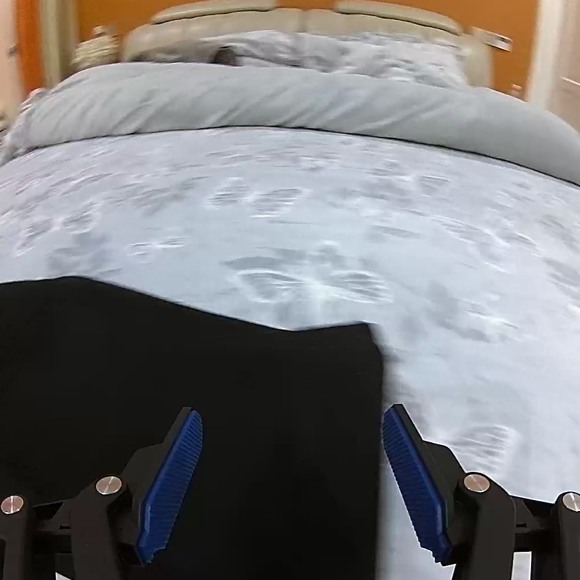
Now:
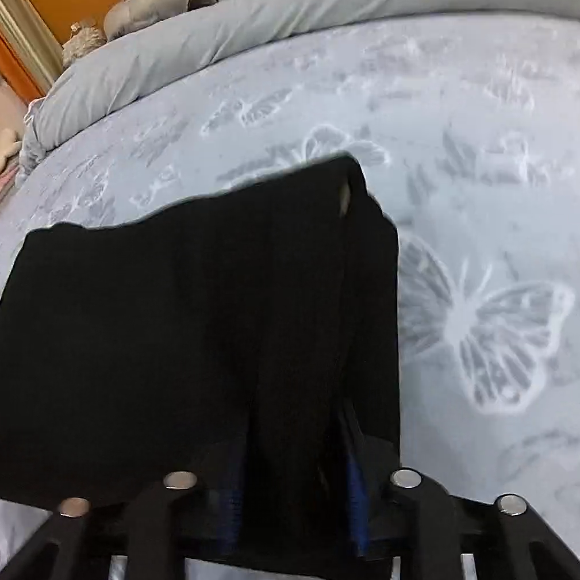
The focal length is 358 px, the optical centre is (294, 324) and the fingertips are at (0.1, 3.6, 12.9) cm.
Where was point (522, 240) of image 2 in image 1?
[485, 390]
